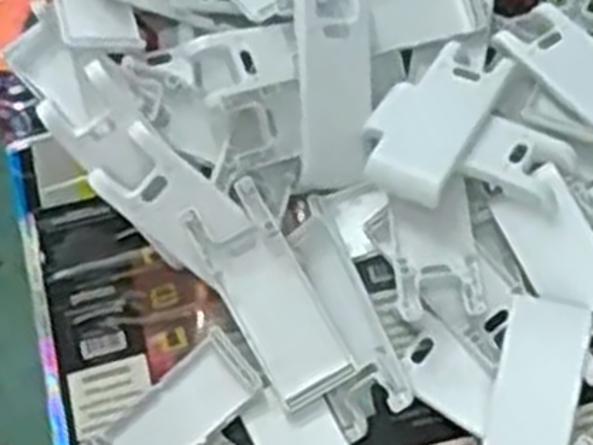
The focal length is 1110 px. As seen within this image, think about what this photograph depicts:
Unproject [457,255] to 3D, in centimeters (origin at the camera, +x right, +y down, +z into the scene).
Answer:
(7.6, 1.5, 51.7)

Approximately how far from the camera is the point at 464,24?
0.575 meters

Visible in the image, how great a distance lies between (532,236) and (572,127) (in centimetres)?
6.4

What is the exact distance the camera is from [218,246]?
524 mm

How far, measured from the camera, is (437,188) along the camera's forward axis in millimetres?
514

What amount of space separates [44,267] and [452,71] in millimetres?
228

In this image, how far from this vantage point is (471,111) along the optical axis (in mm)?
534

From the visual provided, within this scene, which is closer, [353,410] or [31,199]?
[353,410]

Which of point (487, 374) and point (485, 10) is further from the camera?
point (485, 10)

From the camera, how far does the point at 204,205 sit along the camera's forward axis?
52.3 centimetres

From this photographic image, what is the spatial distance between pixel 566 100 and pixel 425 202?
98 millimetres

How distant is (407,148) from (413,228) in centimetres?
3.8

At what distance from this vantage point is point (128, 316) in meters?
0.559

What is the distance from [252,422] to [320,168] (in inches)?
5.21

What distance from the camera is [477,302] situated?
0.499m

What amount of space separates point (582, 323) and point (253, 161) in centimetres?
17.6

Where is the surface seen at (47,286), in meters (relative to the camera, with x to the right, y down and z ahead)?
(-0.125, 0.032, 0.569)

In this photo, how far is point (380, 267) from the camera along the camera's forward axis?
550 millimetres

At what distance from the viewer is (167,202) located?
52.4 cm

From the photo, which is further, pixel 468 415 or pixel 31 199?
pixel 31 199

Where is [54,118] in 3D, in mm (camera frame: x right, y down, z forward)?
(-113, -49, 534)
